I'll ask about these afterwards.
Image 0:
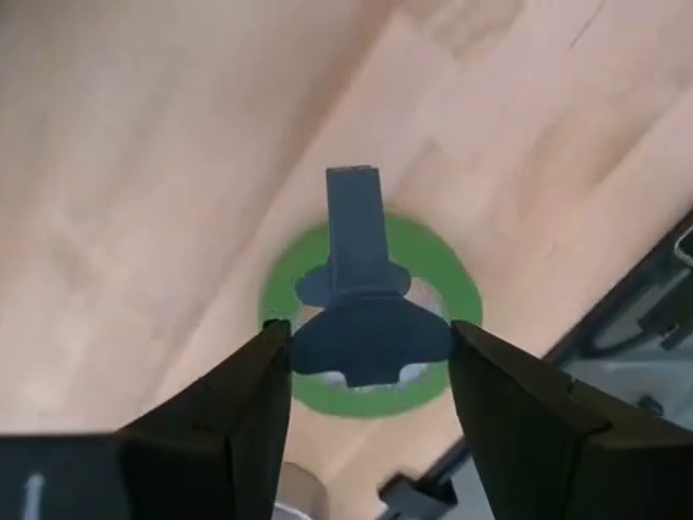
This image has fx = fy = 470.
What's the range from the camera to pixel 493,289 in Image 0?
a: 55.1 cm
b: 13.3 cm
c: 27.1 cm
c

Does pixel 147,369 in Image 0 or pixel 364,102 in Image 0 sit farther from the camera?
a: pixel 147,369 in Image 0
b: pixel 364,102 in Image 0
a

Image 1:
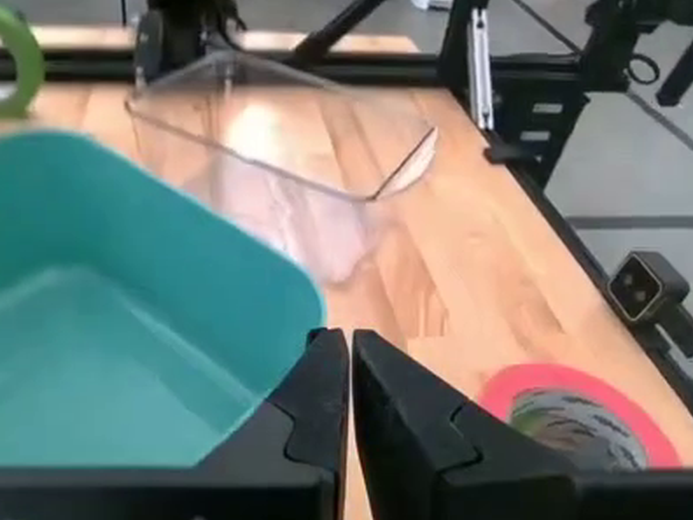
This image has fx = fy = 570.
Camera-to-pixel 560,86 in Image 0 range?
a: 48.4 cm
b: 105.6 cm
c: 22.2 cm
c

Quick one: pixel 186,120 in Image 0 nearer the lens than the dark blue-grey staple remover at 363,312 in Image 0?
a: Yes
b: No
b

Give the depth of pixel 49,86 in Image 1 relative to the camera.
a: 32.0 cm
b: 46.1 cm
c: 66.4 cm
c

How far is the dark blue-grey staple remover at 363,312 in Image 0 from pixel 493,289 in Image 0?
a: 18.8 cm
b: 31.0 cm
a

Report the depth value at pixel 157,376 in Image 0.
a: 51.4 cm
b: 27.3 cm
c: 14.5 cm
b

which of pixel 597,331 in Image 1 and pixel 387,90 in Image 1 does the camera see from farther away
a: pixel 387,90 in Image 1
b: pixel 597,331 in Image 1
a

